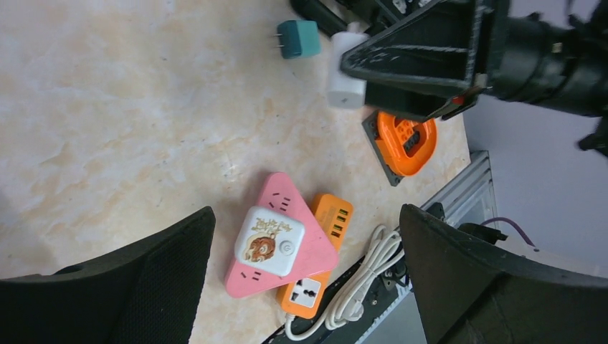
Input: Judging by the image, how wide do you think the plug at (296, 31) is? A rough figure will do. Tell me briefly.
Output: Close to 2 inches.
Input: At what distance from the camera does the plug at (296, 31) appear? A rough figure will do. Tell me briefly.
Output: Looks like 14 inches.
